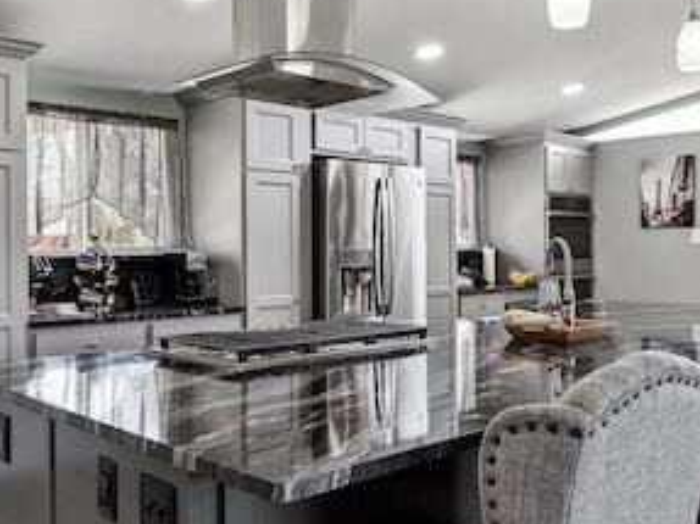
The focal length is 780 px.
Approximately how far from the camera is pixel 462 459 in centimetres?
187

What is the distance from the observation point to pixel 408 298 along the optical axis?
5.08 meters

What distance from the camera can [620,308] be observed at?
3889mm

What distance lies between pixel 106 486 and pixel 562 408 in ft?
2.95

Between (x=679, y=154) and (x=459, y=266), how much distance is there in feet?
6.67

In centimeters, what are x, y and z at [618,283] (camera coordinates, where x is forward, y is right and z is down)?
(704, 238, 19)

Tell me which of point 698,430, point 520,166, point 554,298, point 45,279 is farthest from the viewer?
point 520,166

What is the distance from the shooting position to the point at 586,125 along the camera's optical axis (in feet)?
23.3

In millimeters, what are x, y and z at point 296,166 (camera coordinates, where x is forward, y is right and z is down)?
(4640, -321, -566)

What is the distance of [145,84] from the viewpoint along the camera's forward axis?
4514 millimetres

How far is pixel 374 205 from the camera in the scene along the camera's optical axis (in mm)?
4848

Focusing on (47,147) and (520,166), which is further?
(520,166)

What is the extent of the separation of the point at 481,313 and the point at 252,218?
232 cm

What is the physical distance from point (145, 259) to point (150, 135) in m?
0.74

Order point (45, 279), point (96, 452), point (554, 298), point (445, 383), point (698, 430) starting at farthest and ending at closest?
point (45, 279)
point (554, 298)
point (445, 383)
point (96, 452)
point (698, 430)

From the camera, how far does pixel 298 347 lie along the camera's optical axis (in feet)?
6.87

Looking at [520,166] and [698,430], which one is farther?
[520,166]

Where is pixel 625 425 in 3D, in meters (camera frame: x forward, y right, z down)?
(1.12, 0.39, 0.23)

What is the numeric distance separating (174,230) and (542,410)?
385 cm

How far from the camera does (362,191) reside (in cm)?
479

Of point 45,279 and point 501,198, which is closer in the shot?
point 45,279

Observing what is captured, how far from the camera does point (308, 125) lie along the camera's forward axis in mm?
4723

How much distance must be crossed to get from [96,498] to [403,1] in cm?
317
